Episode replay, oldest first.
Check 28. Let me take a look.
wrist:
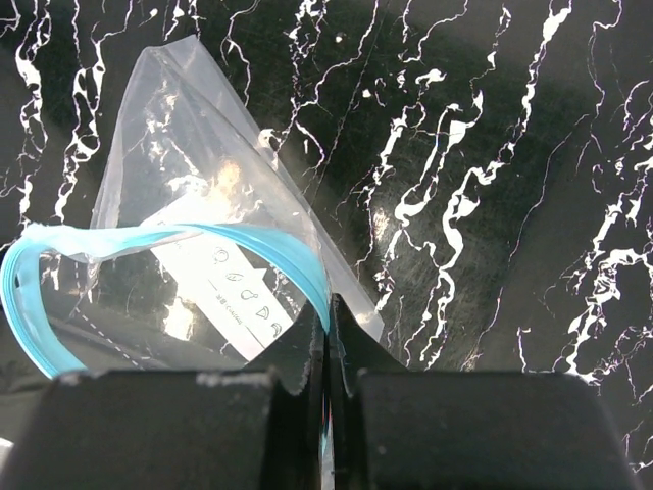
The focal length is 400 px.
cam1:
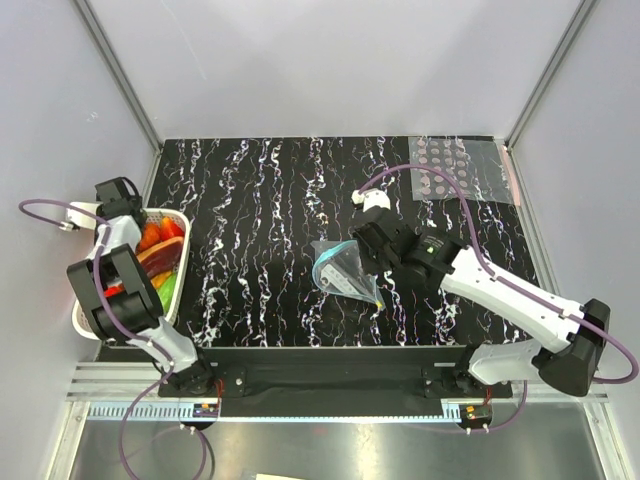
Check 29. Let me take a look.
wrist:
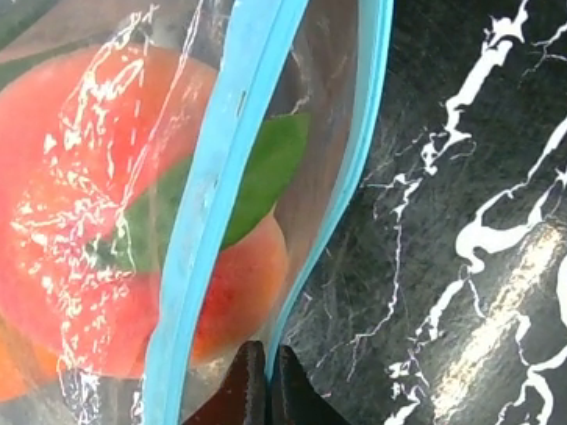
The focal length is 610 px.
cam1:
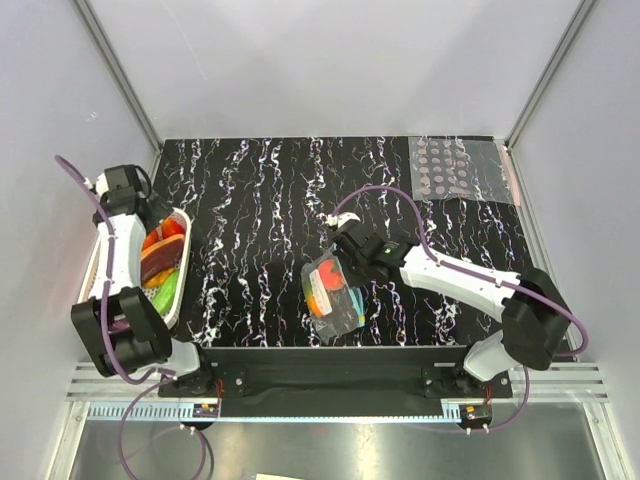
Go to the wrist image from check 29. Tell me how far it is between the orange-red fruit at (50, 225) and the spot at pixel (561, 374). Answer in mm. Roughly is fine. Straight line: 198mm.
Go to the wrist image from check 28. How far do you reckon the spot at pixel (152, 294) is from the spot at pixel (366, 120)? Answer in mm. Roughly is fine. I get 241mm.
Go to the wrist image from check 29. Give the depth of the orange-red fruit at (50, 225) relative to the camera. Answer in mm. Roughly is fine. Approximately 146mm.
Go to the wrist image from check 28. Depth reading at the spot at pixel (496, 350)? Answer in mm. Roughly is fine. Its depth is about 345mm.
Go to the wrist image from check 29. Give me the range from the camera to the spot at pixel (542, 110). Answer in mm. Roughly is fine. It's roughly 215mm from the lens.
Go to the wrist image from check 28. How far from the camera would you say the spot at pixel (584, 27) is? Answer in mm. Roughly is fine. It's 309mm away.
